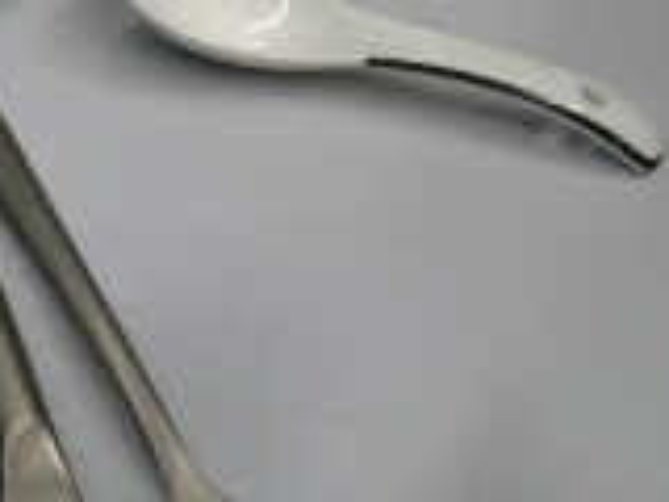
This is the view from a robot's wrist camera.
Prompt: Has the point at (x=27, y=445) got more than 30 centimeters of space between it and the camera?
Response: no

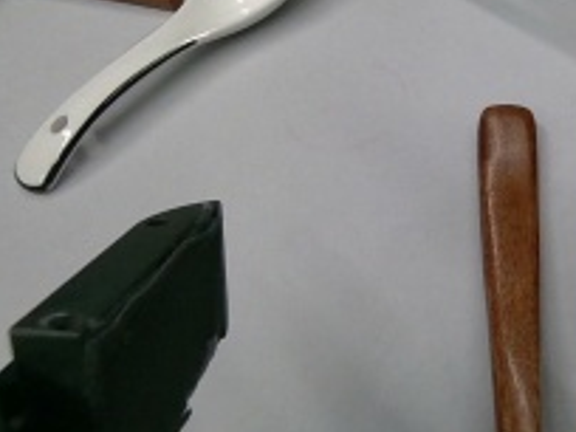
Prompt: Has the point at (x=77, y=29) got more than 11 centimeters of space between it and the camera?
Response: yes

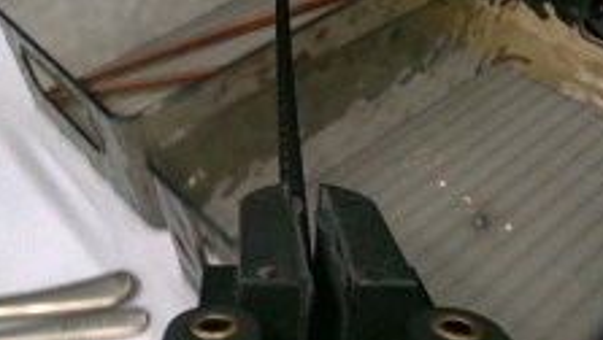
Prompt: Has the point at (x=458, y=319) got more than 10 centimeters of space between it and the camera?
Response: no

